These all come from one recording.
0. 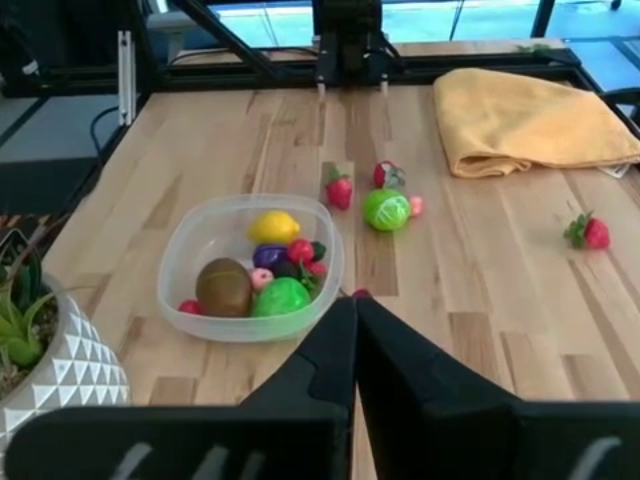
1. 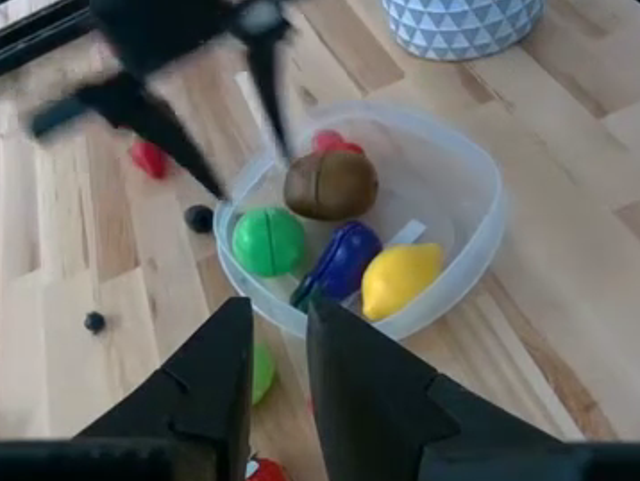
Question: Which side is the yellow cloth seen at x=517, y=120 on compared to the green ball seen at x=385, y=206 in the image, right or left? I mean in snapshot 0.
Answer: Right

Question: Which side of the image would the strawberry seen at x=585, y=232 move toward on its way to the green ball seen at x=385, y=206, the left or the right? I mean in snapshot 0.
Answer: Left

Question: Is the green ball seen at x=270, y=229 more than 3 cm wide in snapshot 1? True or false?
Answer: True

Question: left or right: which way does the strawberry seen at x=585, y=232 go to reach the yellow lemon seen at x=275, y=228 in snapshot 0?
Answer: Left

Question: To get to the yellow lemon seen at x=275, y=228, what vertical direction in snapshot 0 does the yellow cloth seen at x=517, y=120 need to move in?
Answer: Down

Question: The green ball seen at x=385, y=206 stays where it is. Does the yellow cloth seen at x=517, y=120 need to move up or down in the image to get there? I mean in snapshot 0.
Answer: Down

